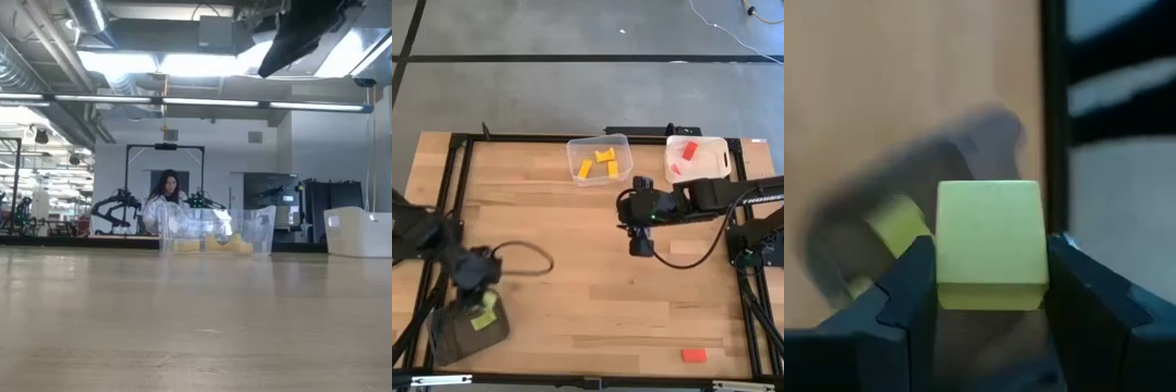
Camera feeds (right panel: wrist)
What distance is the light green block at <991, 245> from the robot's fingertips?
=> Around 0.5 in.
